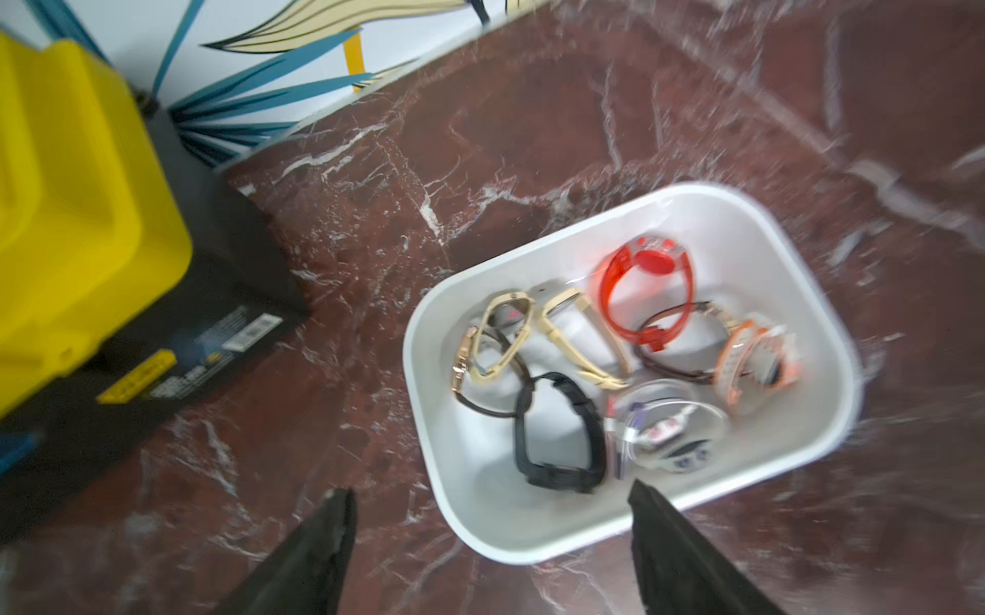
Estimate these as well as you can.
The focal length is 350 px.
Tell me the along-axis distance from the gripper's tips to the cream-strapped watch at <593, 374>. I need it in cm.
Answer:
About 13.4 cm.
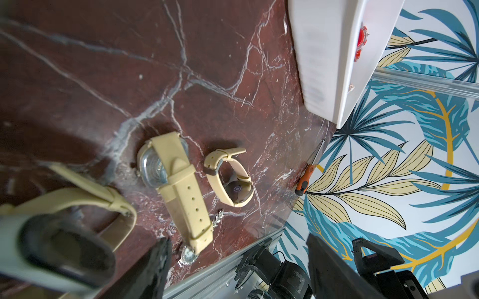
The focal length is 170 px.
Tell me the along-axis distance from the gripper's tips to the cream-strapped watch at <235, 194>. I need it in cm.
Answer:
About 8.1 cm.
